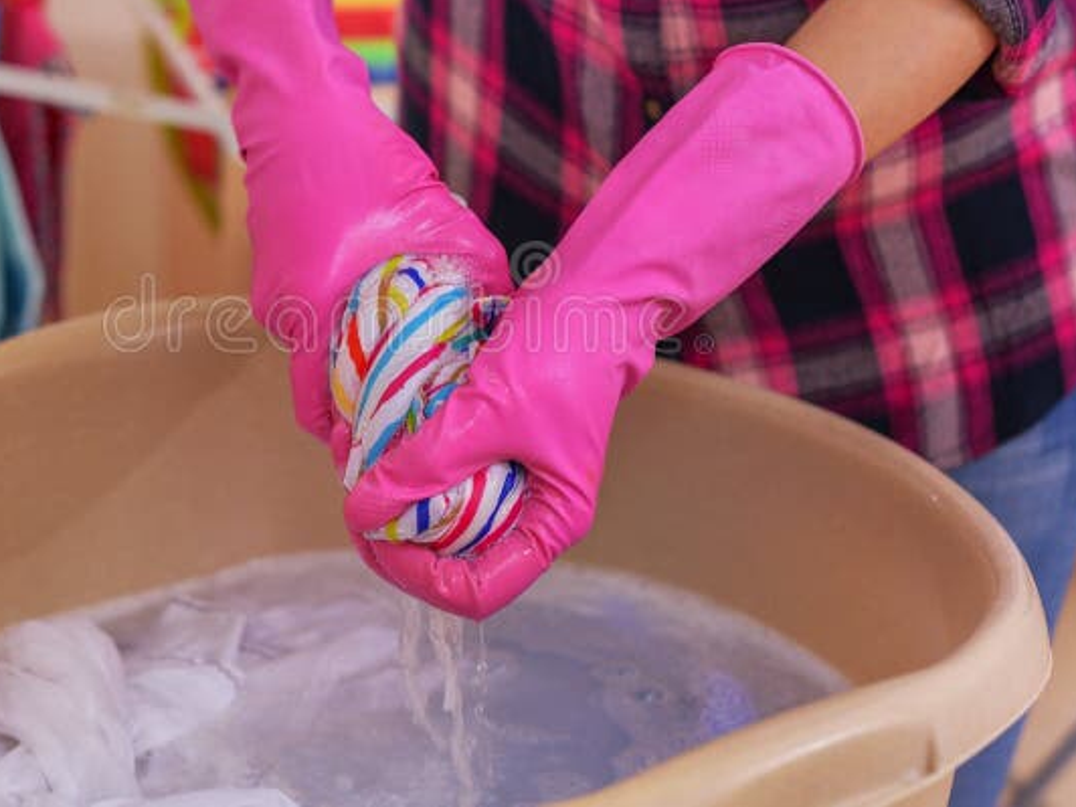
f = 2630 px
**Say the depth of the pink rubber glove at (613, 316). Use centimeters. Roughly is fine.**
approx. 100cm

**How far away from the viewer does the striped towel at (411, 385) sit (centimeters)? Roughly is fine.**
approx. 99cm

